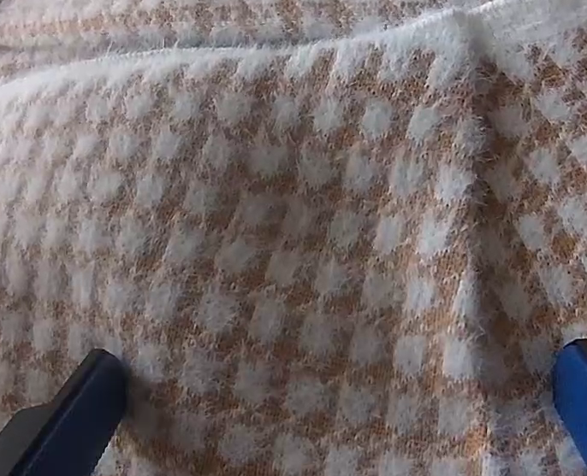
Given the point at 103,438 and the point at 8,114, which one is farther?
the point at 8,114

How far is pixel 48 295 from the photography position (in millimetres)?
124

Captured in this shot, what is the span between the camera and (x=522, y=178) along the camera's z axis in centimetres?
10.5

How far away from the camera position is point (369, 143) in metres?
0.115

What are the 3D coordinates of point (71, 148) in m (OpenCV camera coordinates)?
(-0.060, -0.023, 0.132)

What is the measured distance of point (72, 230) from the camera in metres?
0.124

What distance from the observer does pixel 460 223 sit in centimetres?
10.3

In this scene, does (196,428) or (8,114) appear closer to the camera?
(196,428)

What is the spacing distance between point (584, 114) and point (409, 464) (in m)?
0.084

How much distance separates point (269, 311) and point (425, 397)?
0.122 feet

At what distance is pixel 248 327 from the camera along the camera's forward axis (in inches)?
4.37

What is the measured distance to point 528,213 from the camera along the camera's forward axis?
0.339 ft

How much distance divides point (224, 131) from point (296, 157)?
0.018 m

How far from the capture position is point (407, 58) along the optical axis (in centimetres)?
11.3

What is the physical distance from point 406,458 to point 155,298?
0.207 feet

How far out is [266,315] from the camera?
111mm

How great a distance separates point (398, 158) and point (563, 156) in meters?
0.037

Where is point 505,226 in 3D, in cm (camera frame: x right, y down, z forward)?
(4.4, -0.2, 10.4)

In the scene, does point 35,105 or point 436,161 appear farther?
point 35,105

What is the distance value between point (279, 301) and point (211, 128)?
0.043m

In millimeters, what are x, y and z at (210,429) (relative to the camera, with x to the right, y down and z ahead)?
(-18, 41, 107)
